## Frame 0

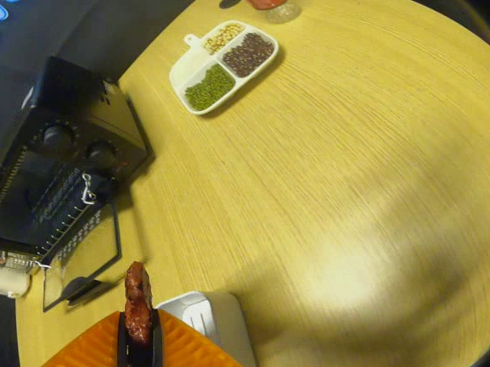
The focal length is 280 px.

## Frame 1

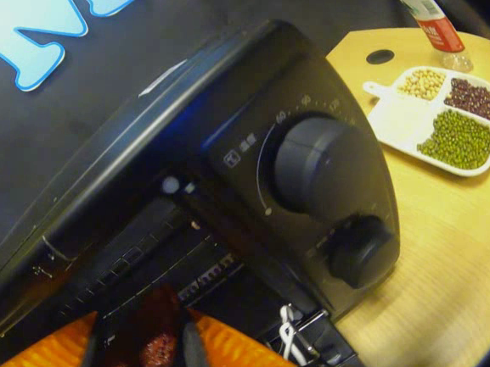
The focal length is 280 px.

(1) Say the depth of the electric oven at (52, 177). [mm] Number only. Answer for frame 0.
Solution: 428
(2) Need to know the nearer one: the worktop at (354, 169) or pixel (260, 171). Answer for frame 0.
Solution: worktop at (354, 169)
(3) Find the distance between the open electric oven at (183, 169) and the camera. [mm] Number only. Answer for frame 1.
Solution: 74
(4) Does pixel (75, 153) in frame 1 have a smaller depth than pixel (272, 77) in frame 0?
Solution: No.
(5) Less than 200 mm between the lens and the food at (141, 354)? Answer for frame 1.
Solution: Yes.
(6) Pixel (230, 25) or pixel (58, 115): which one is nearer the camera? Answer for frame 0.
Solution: pixel (58, 115)
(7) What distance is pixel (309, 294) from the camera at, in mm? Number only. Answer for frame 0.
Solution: 192
